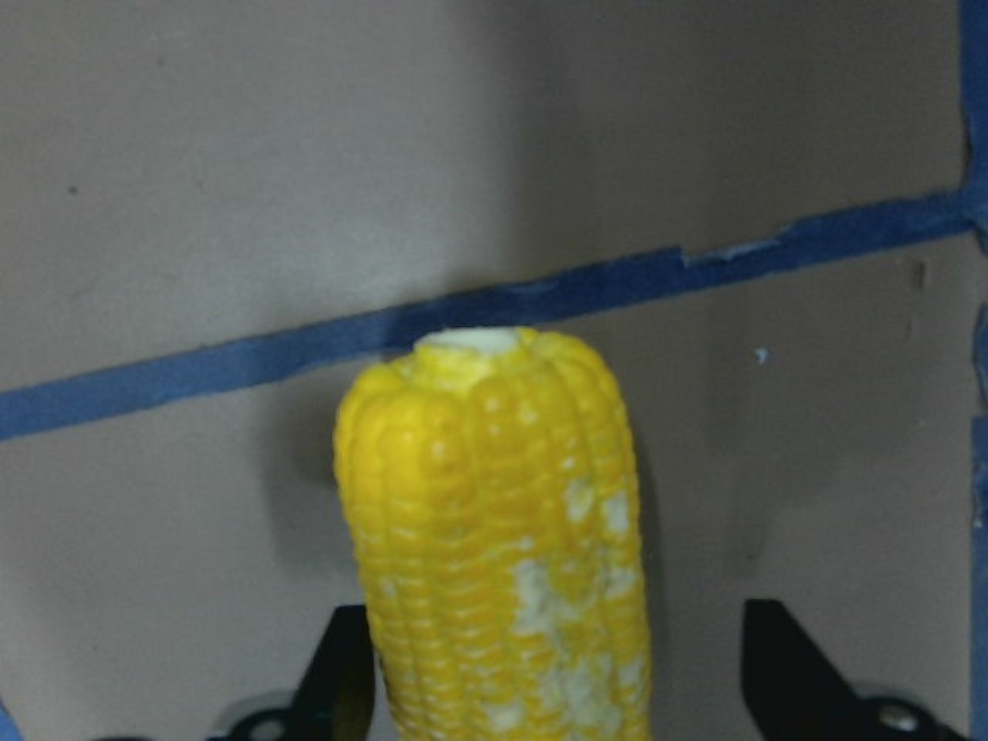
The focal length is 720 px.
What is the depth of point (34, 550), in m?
0.168
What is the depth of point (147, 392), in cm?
15.6
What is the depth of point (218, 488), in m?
0.165
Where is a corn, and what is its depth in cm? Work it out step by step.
Position in the image: (494, 524)
Edges: (355, 549), (640, 528)
Span in pixels = √((640 - 355)² + (549 - 528)²) = 286 px
True span ≈ 5.0 cm
Distance = focal length · true span / span in pixels = 720 · 5.0 / 286 = 12.6 cm
